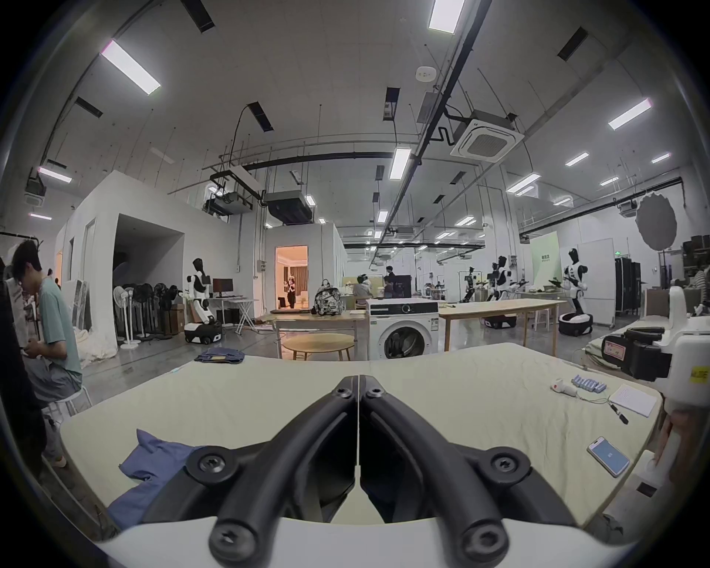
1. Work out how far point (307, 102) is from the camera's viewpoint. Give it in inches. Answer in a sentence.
Seen from the camera, point (307, 102) lies at a depth of 144.5 inches.
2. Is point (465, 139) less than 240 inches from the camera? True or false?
True
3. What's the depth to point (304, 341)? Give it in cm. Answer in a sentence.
Seen from the camera, point (304, 341) lies at a depth of 207.9 centimeters.
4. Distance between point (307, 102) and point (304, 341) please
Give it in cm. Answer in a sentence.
The distance of point (307, 102) from point (304, 341) is about 517.5 centimeters.
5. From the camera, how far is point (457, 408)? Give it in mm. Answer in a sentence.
The depth of point (457, 408) is 584 millimeters.
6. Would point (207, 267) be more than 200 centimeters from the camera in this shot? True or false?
True
